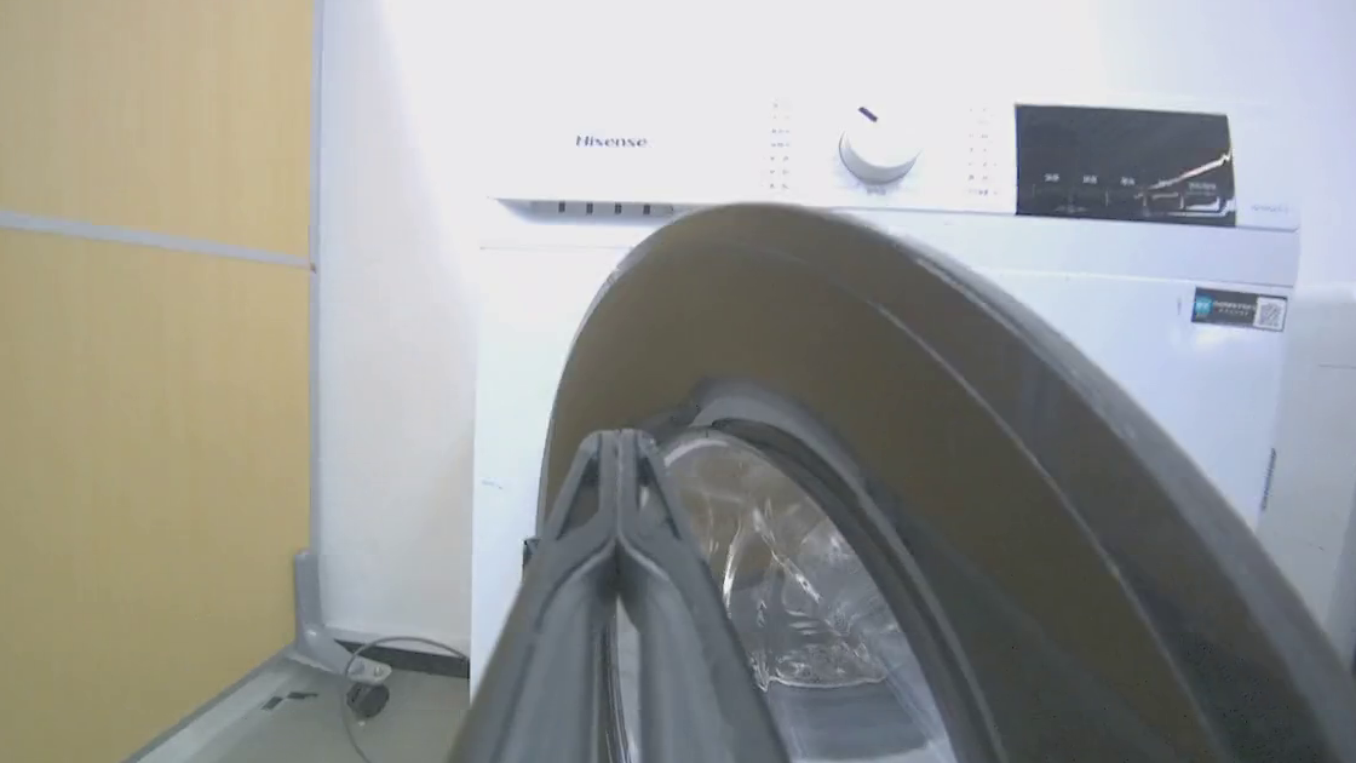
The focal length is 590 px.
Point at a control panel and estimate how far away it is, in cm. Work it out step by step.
Location: (1118, 161)
Edges: (1017, 158), (1234, 170)
Size in pixels = √((1234 - 1017)² + (170 - 158)²) = 217 px
Physical size ≈ 15.5 cm
Depth = focal length · physical size / size in pixels = 590 · 15.5 / 217 = 42.1 cm
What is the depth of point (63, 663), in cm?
70.5
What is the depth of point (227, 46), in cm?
83.5
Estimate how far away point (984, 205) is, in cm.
42.2
